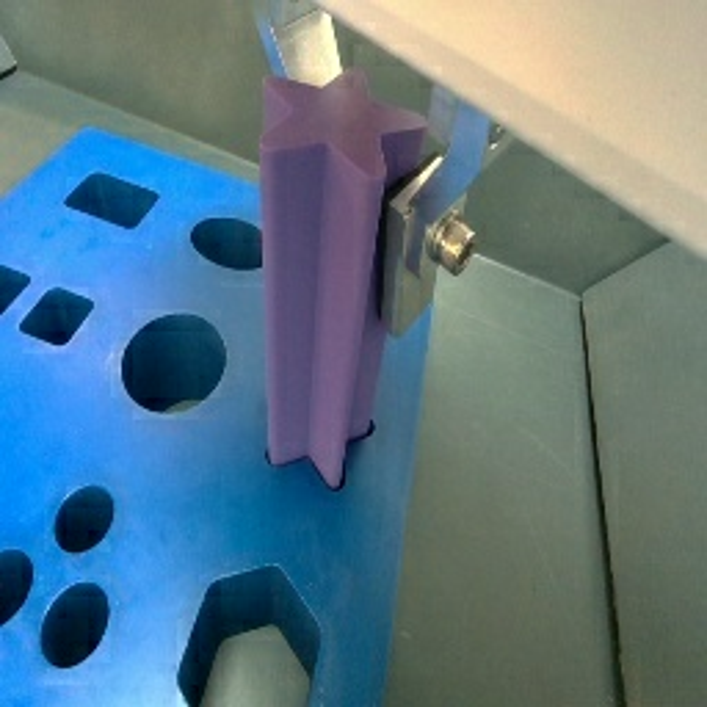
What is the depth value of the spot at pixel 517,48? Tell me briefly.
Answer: The spot at pixel 517,48 sits about 6.5 cm away.
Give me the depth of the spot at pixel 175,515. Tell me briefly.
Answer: About 15.9 cm from the camera.
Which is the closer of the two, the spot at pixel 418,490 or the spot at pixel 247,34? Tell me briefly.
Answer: The spot at pixel 418,490, I think.
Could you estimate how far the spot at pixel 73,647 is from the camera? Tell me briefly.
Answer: About 14.6 cm.
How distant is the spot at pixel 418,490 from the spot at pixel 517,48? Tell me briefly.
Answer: They're about 18.6 cm apart.
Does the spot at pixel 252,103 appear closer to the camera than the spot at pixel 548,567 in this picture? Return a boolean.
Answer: false
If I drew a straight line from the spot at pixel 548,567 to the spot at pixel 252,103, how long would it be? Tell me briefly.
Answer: Roughly 31.9 cm.
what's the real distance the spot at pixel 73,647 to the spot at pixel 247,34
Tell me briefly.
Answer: Around 31.6 cm, point to point.
